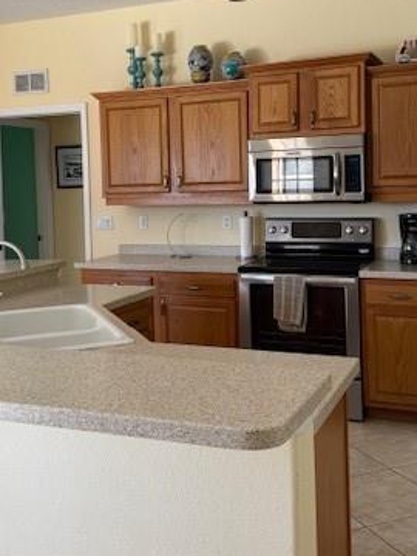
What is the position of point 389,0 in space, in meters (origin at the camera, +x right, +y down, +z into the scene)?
(1.17, -1.78, 4.30)

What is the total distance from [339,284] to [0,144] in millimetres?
3388

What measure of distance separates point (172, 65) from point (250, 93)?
86cm

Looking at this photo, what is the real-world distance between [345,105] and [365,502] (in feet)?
7.39

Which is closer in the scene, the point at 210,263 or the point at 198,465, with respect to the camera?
the point at 198,465

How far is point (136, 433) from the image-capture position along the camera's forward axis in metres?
1.22

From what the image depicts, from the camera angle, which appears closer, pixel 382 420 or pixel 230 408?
pixel 230 408

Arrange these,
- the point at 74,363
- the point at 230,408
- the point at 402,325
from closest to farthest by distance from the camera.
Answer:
the point at 230,408 < the point at 74,363 < the point at 402,325

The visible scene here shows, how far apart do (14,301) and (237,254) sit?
2.03 meters

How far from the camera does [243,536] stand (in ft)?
4.35

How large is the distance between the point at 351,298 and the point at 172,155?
1.60 m

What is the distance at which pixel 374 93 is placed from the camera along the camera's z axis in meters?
4.10

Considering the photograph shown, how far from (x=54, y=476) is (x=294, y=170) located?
128 inches

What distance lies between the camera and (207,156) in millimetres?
4627

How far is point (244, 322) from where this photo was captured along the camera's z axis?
4.34m

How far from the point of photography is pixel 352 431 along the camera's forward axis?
159 inches

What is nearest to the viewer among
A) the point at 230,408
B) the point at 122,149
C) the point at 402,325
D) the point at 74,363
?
the point at 230,408

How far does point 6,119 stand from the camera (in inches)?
235

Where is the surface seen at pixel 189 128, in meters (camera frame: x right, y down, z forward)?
(-0.13, -1.02, 4.64)

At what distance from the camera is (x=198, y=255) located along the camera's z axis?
504 cm

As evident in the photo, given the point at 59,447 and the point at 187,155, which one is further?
the point at 187,155

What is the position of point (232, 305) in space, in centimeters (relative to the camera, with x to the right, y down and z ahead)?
(15, 16, 441)

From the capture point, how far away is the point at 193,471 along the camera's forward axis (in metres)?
1.34
